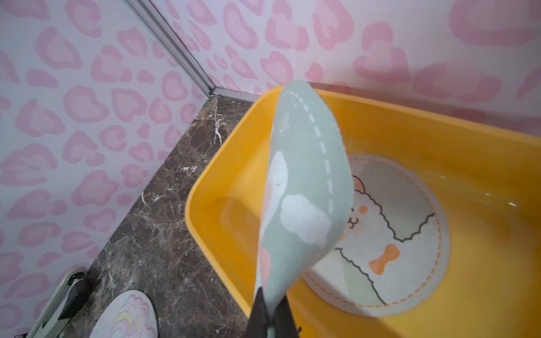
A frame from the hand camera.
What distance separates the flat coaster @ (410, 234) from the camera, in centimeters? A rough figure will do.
20
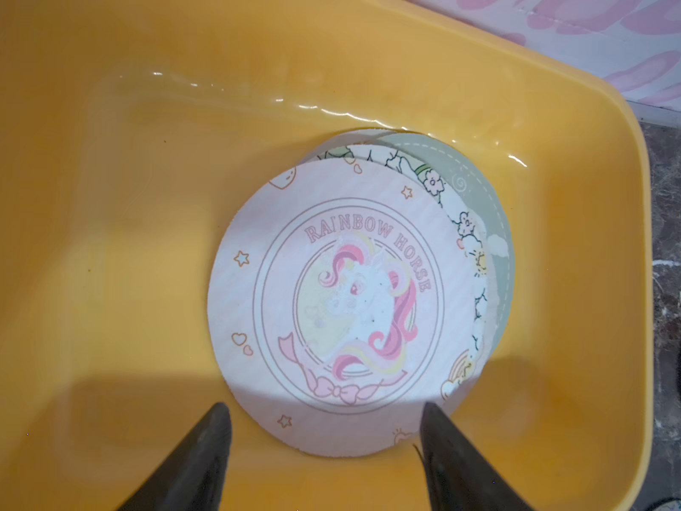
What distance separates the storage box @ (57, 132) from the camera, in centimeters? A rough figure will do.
12
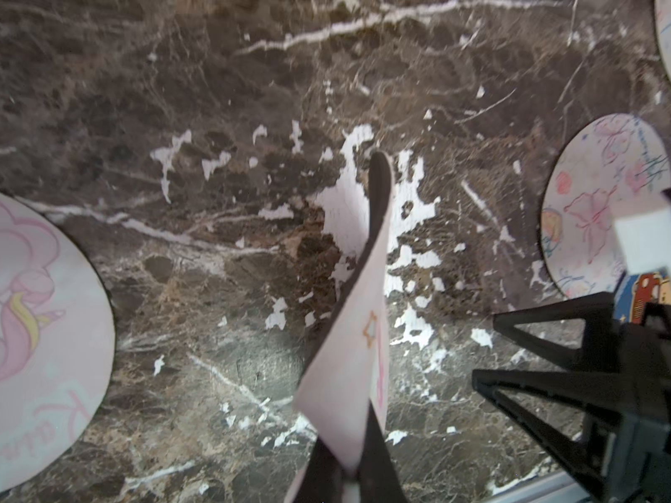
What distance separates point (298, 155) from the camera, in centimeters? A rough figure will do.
20
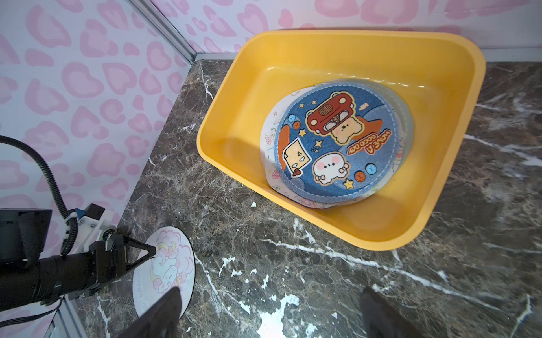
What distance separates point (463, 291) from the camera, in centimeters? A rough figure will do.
20
